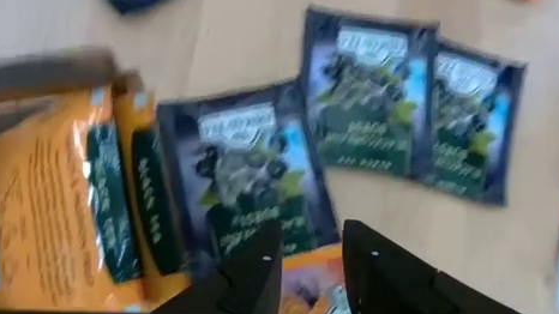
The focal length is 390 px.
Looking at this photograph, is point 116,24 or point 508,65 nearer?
point 116,24

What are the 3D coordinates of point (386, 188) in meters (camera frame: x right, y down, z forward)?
(0.049, 0.015, 0.180)

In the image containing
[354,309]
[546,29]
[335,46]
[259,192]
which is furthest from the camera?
[546,29]

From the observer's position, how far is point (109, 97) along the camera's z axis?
108 millimetres

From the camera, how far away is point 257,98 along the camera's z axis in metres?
0.17

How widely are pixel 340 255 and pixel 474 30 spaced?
137 millimetres

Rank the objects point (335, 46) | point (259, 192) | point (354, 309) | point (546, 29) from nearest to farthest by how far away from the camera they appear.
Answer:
point (354, 309) → point (259, 192) → point (335, 46) → point (546, 29)

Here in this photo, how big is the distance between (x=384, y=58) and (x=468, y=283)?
0.367 feet

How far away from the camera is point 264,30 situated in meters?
0.18

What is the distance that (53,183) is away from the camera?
0.348ft

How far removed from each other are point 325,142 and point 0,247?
0.414ft

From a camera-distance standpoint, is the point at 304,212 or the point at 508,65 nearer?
the point at 304,212

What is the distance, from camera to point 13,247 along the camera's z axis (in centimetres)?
10.9

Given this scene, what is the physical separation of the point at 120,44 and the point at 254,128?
0.07 meters

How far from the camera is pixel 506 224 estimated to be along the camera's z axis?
0.19m

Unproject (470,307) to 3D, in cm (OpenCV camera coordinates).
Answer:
(3.0, 2.3, 6.0)

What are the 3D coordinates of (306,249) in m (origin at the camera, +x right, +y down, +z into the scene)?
(0.011, 0.040, 0.165)

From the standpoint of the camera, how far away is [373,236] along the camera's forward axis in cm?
9.3

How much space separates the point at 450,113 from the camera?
18.8 centimetres

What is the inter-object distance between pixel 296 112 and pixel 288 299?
8.1 centimetres

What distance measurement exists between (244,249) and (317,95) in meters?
0.11

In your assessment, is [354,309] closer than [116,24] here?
Yes

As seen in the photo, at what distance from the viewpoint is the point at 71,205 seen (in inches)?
4.12
